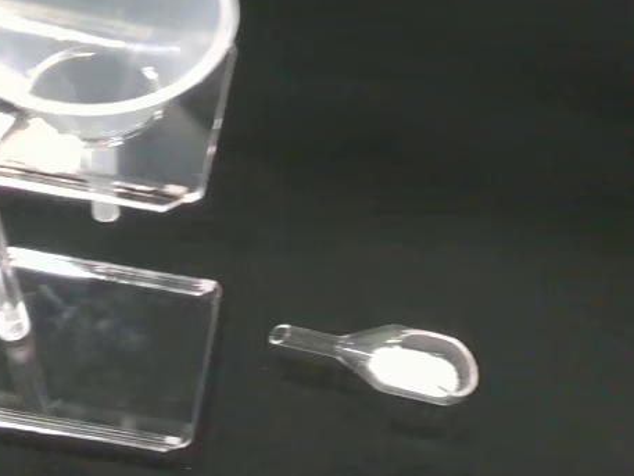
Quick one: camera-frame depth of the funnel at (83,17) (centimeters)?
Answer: 28.7 cm.
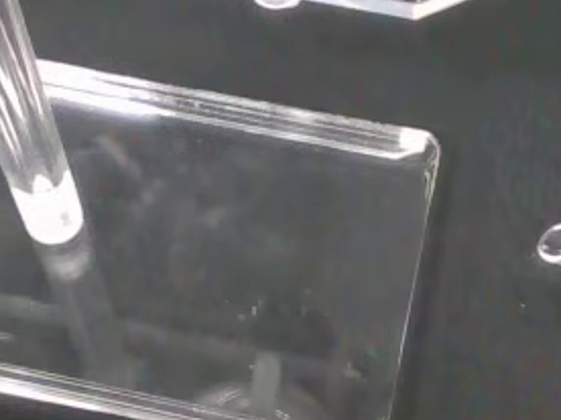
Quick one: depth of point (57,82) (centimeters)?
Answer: 35.9 cm.
